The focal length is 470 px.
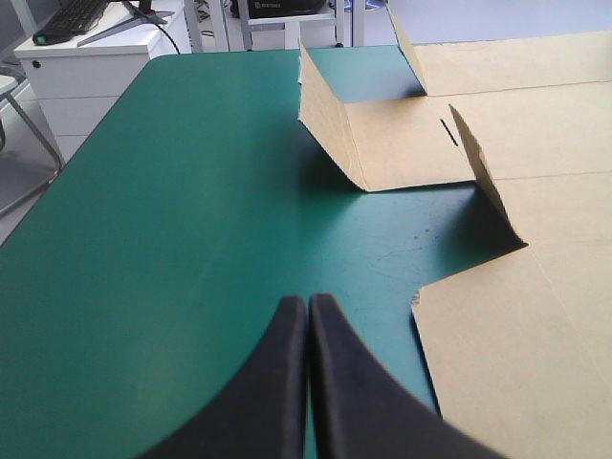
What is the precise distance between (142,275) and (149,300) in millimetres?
28

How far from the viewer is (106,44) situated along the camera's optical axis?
1.349 meters

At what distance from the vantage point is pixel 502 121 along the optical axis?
51.1 centimetres

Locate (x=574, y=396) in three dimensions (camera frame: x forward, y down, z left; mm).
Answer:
(274, 110, -156)

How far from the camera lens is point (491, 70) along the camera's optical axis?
61.0 centimetres

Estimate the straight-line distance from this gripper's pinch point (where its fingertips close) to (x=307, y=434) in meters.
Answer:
0.170

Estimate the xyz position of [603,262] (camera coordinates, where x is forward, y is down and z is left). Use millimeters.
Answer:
(351, 42, -221)

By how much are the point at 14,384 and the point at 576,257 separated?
0.395 metres

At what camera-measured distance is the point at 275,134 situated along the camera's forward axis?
519 mm

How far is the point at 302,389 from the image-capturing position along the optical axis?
8.7cm

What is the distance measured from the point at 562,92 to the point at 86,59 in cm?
126.5

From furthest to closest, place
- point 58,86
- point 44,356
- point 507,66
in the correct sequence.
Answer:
point 58,86 → point 507,66 → point 44,356

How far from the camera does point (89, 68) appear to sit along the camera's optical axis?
1.388 m

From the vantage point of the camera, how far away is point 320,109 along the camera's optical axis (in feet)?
1.459

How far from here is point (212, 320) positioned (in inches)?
12.94

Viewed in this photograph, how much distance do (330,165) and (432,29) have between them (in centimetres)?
216.4

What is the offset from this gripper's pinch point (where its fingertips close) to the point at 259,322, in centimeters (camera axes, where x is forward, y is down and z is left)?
(20.5, 4.9, 3.1)

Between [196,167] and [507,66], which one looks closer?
[196,167]

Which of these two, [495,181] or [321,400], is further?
[495,181]

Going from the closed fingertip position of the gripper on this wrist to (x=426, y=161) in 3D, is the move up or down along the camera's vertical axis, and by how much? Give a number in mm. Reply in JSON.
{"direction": "up", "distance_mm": 76}

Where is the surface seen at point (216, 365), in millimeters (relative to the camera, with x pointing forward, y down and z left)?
(302, 102, 54)

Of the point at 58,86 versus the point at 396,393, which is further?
the point at 58,86

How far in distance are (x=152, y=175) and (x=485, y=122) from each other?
1.157 ft

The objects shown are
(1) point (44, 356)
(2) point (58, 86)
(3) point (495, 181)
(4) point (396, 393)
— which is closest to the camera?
(4) point (396, 393)

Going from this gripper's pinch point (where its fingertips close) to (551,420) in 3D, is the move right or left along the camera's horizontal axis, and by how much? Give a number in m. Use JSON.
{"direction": "right", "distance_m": 0.136}

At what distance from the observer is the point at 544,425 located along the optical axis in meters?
0.263

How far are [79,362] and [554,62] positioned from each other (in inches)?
24.79
